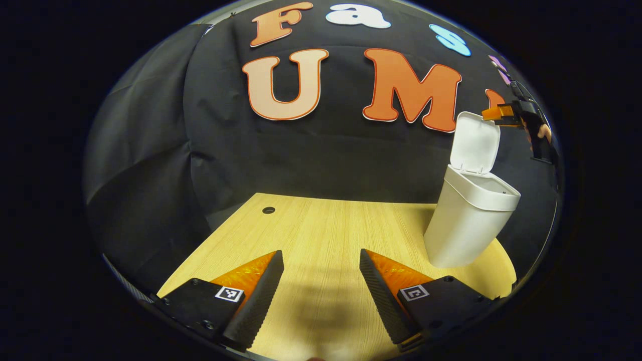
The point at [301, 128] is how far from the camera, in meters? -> 0.487 m, roughly.
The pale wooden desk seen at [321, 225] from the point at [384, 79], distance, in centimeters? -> The distance is about 57.5 cm.
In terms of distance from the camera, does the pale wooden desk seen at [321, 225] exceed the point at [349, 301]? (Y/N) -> Y
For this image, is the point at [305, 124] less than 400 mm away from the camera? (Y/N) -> N
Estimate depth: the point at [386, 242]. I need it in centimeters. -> It's about 42.2 cm away.
